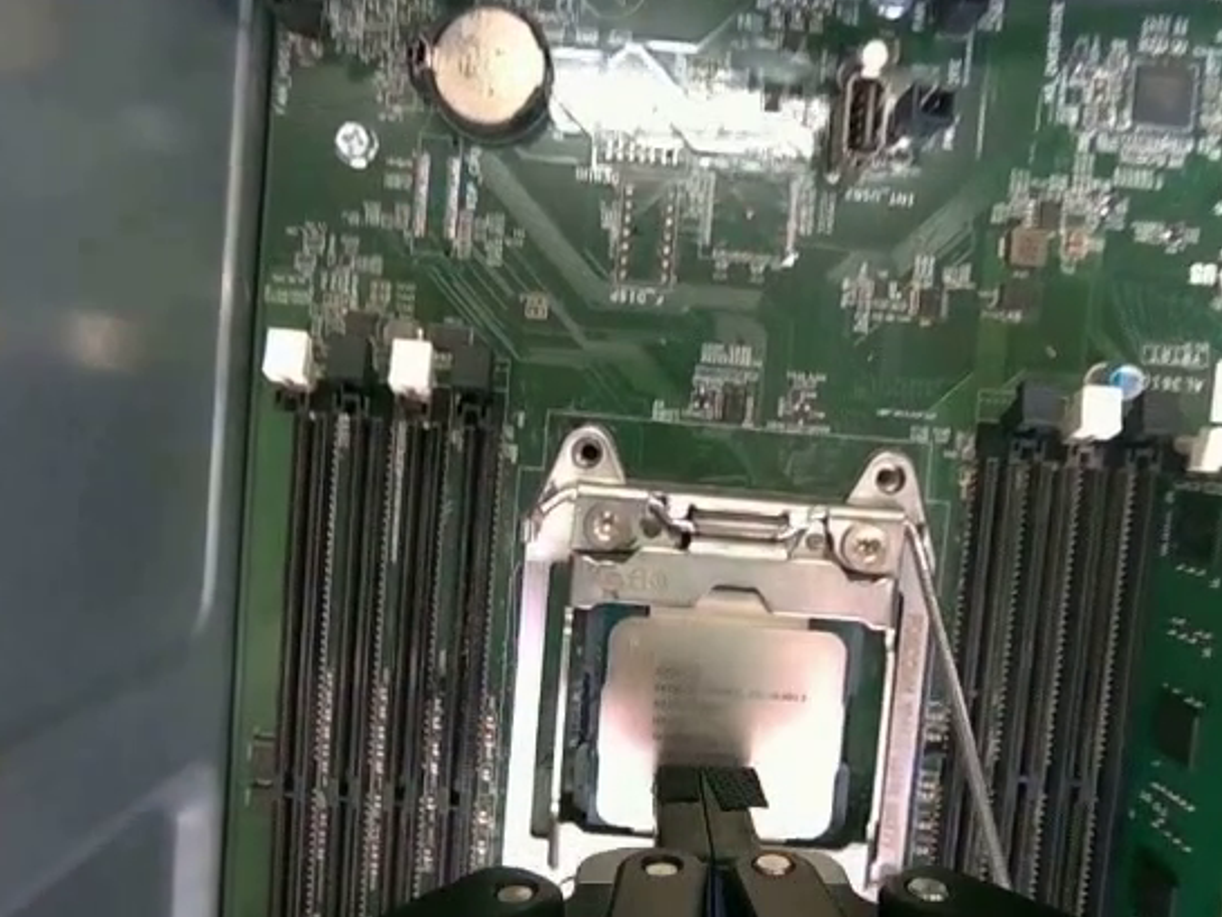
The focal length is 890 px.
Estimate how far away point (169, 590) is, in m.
0.147
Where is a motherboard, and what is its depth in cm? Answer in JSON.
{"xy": [676, 297], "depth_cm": 16.5}
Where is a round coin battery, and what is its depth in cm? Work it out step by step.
Position in the image: (485, 68)
Edge pixels: (439, 20), (541, 122)
Apparent size = √((541 − 439)² + (122 − 20)²) = 144 px
True size ≈ 2.4 cm
Depth = focal length × true size / apparent size = 890 × 2.4 / 144 = 14.8 cm
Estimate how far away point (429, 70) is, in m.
0.156
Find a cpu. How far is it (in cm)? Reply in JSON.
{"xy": [720, 684], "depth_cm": 16.1}
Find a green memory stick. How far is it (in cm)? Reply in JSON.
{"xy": [1196, 725], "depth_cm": 14.7}
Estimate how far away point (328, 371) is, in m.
0.147
